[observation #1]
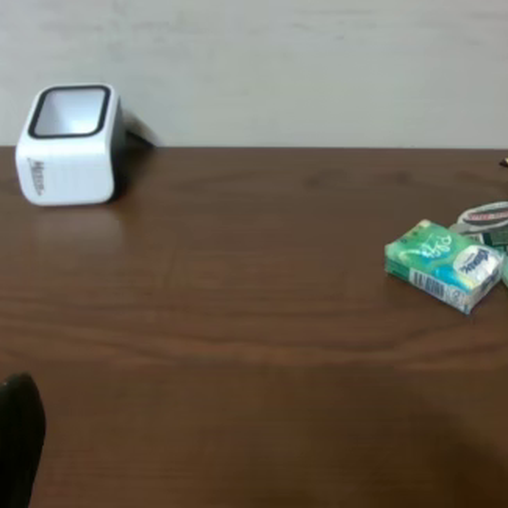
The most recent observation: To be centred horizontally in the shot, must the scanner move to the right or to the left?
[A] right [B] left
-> [A]
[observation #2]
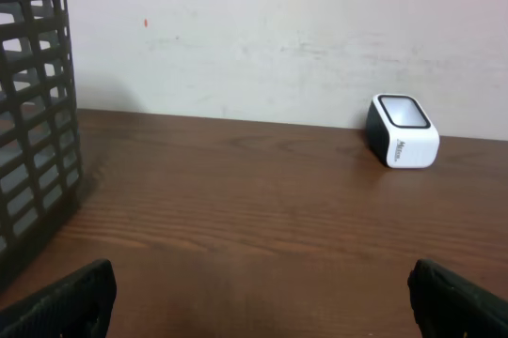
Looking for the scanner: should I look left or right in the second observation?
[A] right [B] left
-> [A]
